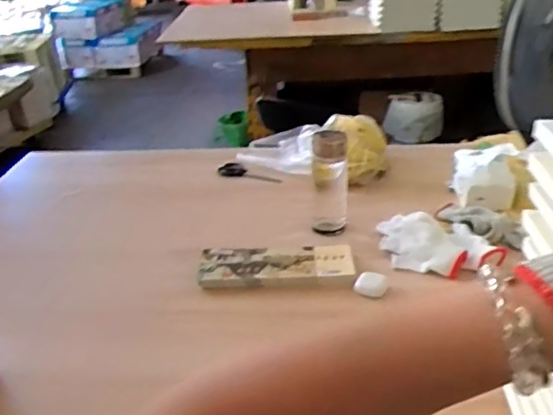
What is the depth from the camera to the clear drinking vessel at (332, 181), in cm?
105.5
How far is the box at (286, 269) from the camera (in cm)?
97.6
